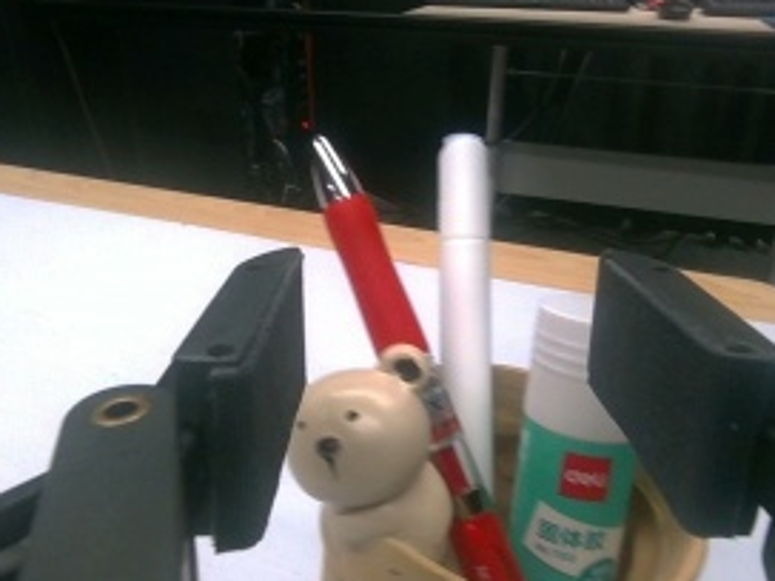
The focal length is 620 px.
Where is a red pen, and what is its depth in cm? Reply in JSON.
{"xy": [488, 562], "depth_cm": 11.6}
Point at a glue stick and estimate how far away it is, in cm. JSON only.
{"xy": [576, 462], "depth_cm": 13.2}
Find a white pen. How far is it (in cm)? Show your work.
Pixel: (463, 175)
Endpoints: (440, 311), (488, 311)
Size in pixels = 488 - 440 = 48 px
Real size ~ 1.2 cm
Depth = focal length * real size / size in pixels = 620 * 1.2 / 48 = 15.5 cm
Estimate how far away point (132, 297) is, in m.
0.344
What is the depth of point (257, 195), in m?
1.851
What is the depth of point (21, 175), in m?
0.582
